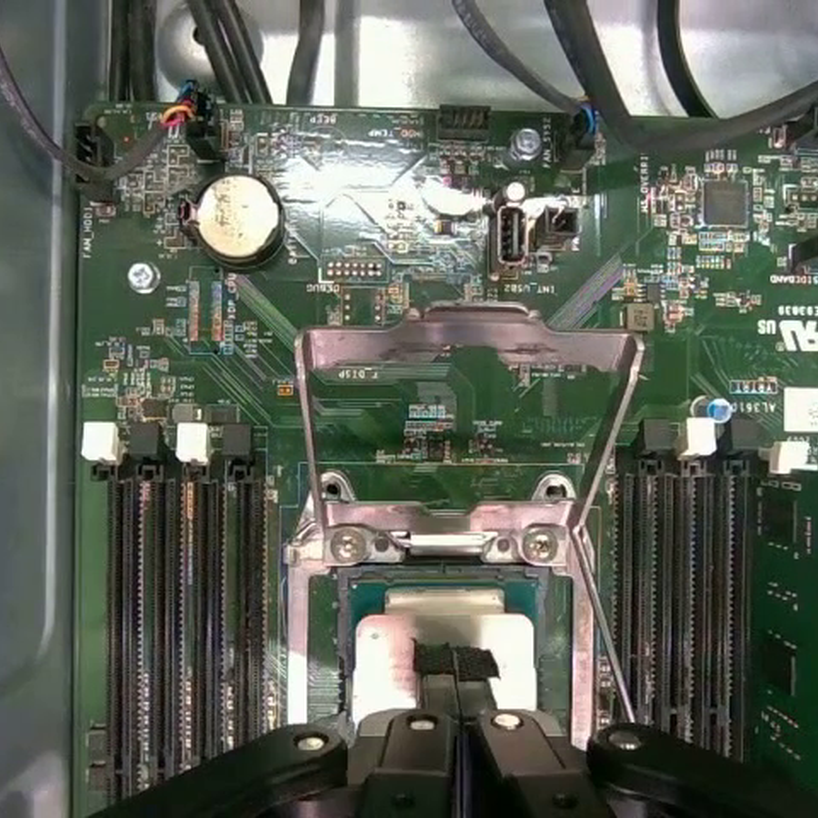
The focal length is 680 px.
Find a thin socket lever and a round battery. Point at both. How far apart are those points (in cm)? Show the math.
Thin socket lever: at (604, 627), depth ≈ 16.9 cm
Round battery: at (237, 218), depth ≈ 16.2 cm
Offset in the image plane ≈ 13.5 cm
Depth offset = 16.9 - 16.2 = 0.7 cm
Distance = √(offset in the image plane² + depth offset²) = √(13.5² + 0.7²) = 13.5 cm
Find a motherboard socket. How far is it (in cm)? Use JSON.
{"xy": [317, 622], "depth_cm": 16.6}
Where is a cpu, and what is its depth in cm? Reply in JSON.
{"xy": [382, 662], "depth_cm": 15.7}
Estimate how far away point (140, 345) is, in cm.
16.6
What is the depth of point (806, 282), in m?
0.174
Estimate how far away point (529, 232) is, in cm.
16.9
